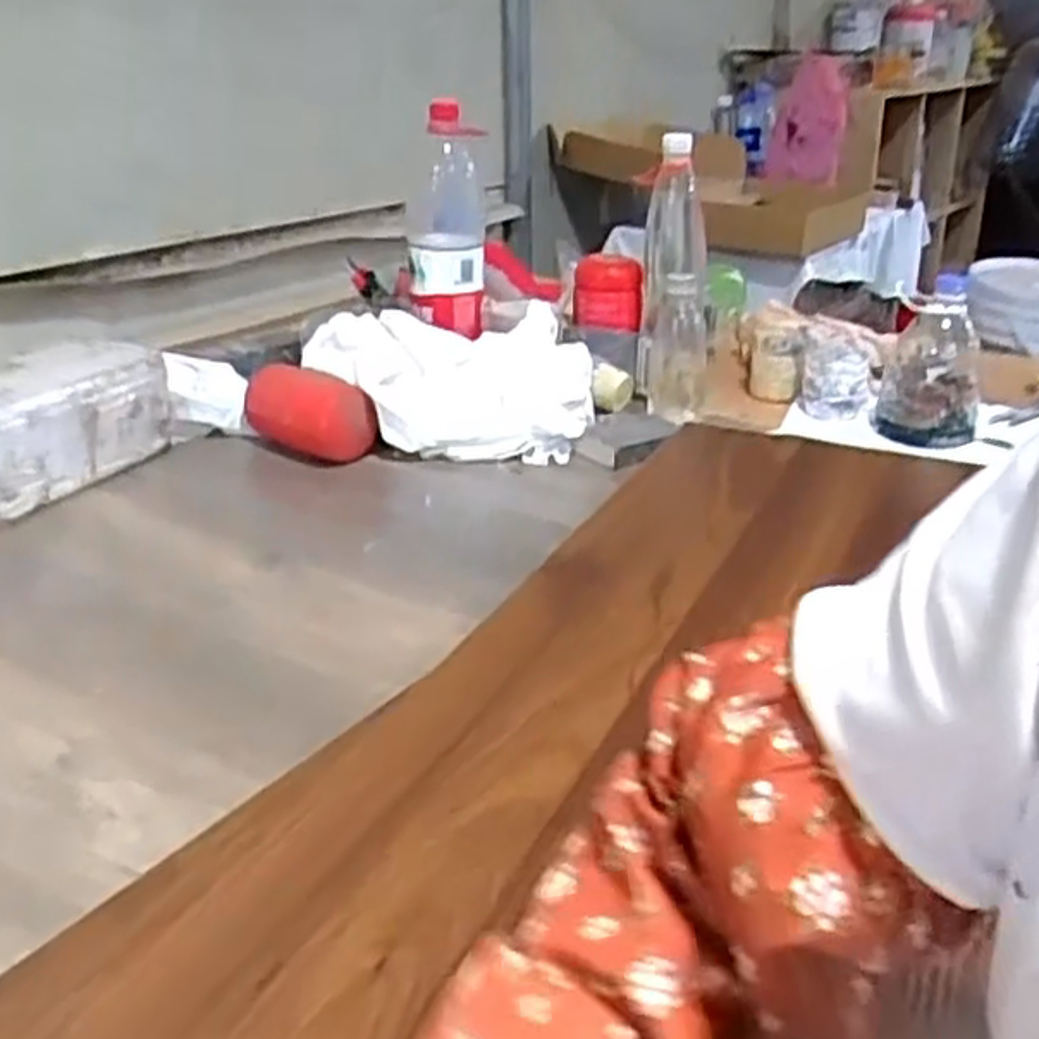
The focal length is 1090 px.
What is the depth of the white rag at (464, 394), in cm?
116.0
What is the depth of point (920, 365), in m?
1.09
